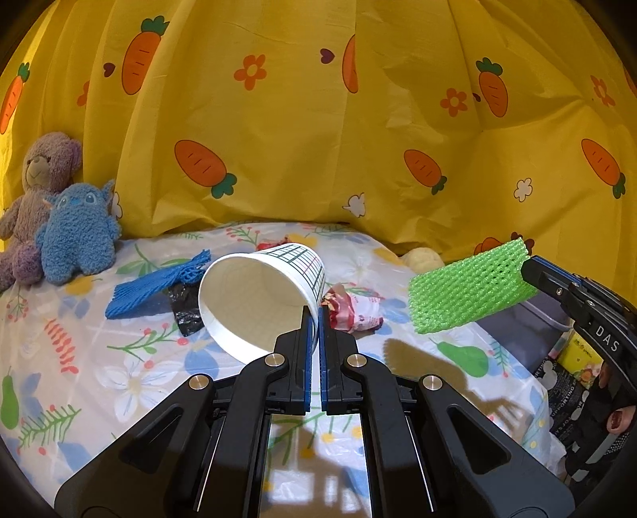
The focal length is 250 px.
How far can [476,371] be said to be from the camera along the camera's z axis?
0.770 ft

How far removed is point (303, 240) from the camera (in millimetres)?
485

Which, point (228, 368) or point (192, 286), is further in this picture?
point (192, 286)

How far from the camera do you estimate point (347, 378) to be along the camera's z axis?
0.071 metres

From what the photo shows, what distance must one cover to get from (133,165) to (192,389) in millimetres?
432

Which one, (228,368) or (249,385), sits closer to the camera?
(249,385)

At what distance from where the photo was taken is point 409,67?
0.439 metres

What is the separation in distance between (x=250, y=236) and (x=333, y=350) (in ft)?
1.379

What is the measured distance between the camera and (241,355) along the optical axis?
0.138 metres

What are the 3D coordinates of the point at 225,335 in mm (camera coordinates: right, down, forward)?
(-57, 51, 139)

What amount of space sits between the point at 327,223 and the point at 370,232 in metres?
0.112

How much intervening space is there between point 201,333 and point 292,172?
0.343 m

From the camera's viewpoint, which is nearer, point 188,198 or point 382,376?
point 382,376

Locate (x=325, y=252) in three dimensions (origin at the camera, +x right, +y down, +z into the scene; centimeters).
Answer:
(1.8, -0.3, 46.0)

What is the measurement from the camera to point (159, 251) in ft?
1.249

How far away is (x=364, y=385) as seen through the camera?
6.6cm

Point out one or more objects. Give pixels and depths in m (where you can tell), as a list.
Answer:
- table (131, 382): 0.167 m
- purple teddy bear (36, 179)
- yellow carrot curtain (318, 139): 0.419 m
- blue foam net (155, 283)
- cup (259, 297): 0.145 m
- blue plush toy (75, 233)

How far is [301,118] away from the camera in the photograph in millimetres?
400
